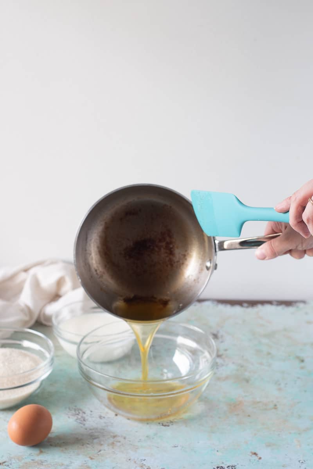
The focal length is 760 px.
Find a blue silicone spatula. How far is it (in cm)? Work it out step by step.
Position in the image: (228, 213)
Opposite edges: (193, 209), (288, 220)
Size in the image = √((288 − 193)² + (220 − 209)²) = 96 px
Real size ≈ 10.9 cm
Depth = focal length × real size ÷ size in the image = 760 × 10.9 ÷ 96 = 86.3 cm
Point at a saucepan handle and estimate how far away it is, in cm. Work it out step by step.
Position in the image: (243, 242)
Opposite edges: (215, 246), (281, 233)
Size in the image = √((281 − 215)² + (246 − 233)²) = 67 px
Real size ≈ 8.1 cm
Depth = focal length × real size ÷ size in the image = 760 × 8.1 ÷ 67 = 91.9 cm
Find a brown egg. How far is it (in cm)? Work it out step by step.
Position in the image: (30, 425)
Opposite edges: (10, 438), (49, 412)
Size in the image = √((49 − 10)² + (438 − 412)²) = 47 px
Real size ≈ 5.3 cm
Depth = focal length × real size ÷ size in the image = 760 × 5.3 ÷ 47 = 85.7 cm
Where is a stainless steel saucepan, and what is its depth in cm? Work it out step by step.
Position in the image: (147, 249)
Opposite edges: (74, 249), (277, 235)
Size in the image = √((277 − 74)² + (249 − 235)²) = 203 px
Real size ≈ 24.9 cm
Depth = focal length × real size ÷ size in the image = 760 × 24.9 ÷ 203 = 93.2 cm
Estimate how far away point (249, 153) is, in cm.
122.2
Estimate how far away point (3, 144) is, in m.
1.24
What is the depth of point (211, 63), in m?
1.18
